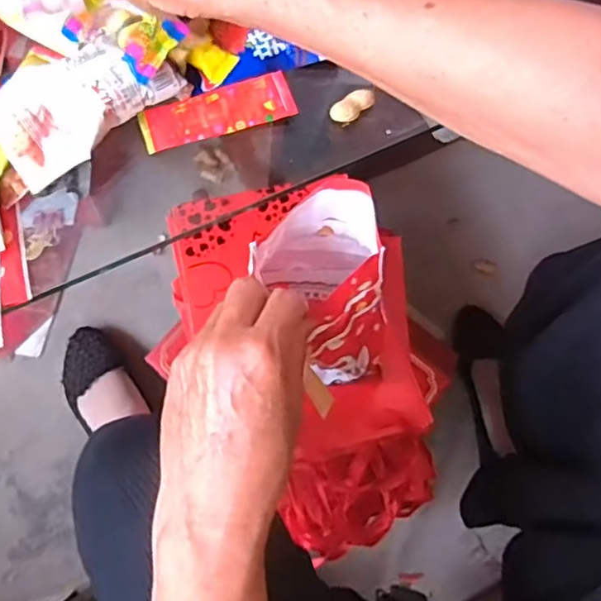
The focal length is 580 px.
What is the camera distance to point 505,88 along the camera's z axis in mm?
228

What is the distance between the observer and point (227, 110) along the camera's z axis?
393 millimetres

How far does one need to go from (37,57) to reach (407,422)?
42.6cm

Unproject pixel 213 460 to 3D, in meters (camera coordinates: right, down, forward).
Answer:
(-0.043, 0.074, 0.303)

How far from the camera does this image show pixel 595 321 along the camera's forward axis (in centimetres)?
49.8

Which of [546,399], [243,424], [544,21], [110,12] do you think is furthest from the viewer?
[546,399]

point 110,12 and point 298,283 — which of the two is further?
point 298,283

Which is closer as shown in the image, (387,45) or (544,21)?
(544,21)

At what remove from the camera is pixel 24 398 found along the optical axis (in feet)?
2.62

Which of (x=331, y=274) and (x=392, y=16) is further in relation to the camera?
(x=331, y=274)

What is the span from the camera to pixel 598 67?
20.8cm

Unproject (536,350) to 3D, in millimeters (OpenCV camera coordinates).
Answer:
(217, 40, 572)

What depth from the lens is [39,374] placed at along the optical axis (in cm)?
81.0

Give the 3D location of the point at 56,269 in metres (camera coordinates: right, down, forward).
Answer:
(-0.364, -0.051, 0.862)

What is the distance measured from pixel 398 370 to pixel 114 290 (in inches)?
17.98

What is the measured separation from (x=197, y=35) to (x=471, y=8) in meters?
0.23

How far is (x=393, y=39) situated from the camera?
0.791 feet

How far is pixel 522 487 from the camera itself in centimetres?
57.9

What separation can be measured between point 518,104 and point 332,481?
394 millimetres

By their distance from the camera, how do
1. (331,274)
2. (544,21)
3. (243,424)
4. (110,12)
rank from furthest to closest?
(331,274), (110,12), (243,424), (544,21)

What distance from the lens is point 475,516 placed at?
64.5 cm

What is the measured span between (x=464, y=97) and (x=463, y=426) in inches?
25.58

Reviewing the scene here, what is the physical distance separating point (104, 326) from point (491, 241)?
584 mm
